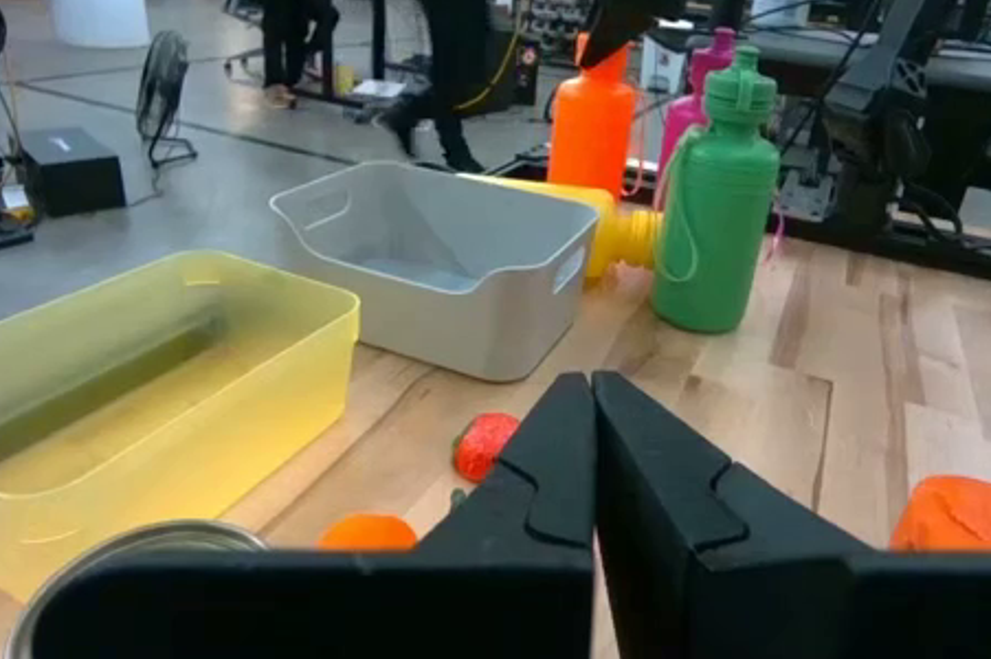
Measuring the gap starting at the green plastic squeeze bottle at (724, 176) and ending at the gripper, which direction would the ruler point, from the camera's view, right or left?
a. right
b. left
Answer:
b
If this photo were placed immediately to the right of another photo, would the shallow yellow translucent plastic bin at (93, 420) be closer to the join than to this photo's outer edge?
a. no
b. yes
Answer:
b
